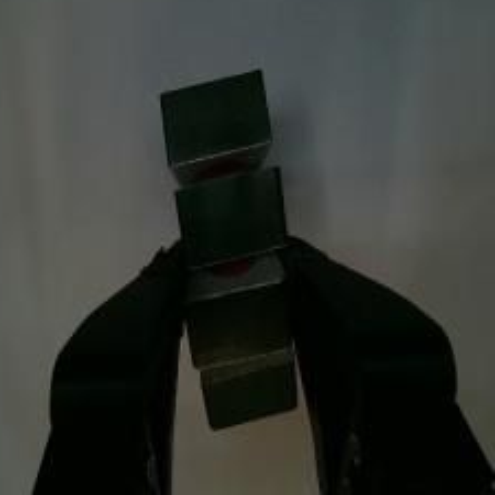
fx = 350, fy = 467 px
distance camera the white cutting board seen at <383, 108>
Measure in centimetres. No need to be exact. 15 cm
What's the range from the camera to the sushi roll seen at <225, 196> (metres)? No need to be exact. 0.11 m
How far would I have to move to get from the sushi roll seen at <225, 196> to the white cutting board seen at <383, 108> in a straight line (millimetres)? 89 mm
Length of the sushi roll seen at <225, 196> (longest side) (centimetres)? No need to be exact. 3 cm
